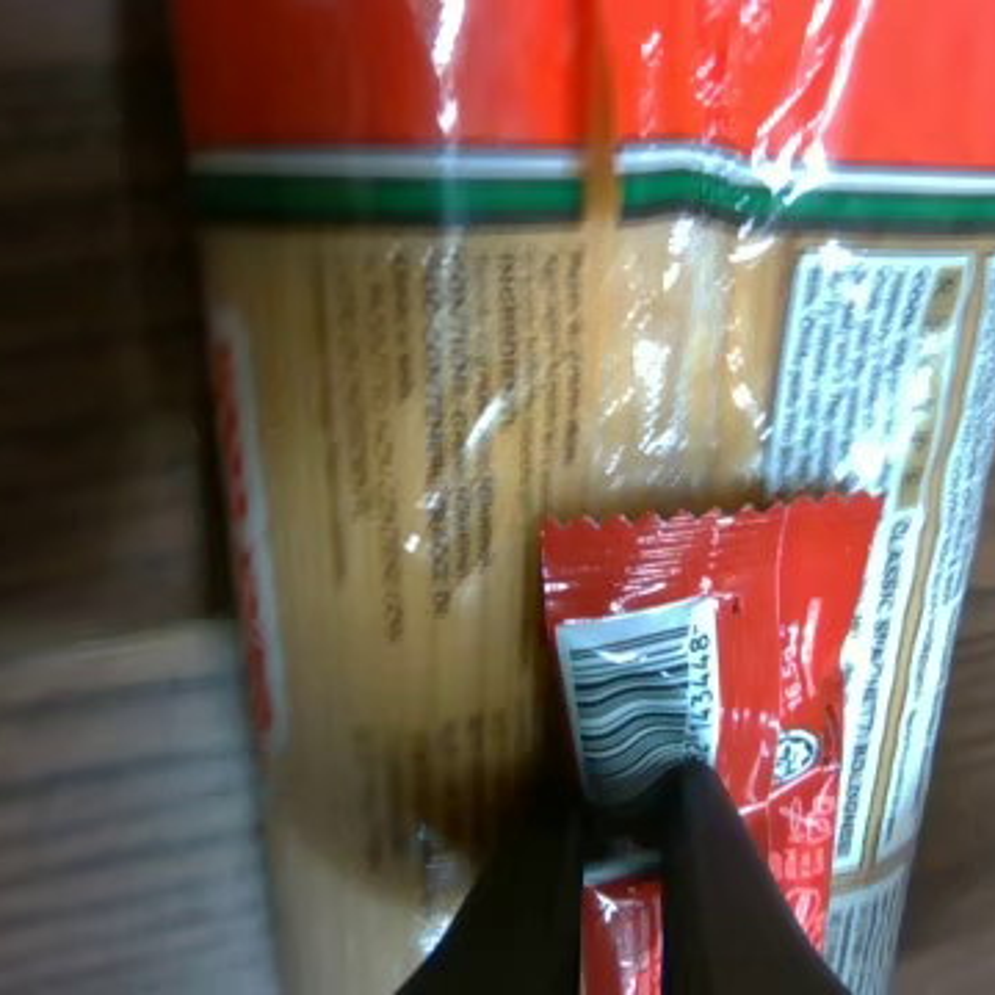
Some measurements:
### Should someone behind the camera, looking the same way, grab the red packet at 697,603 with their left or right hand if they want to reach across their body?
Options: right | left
left

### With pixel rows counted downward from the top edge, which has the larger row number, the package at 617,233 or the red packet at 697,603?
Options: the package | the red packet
the red packet

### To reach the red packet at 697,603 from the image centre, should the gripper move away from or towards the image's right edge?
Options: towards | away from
towards

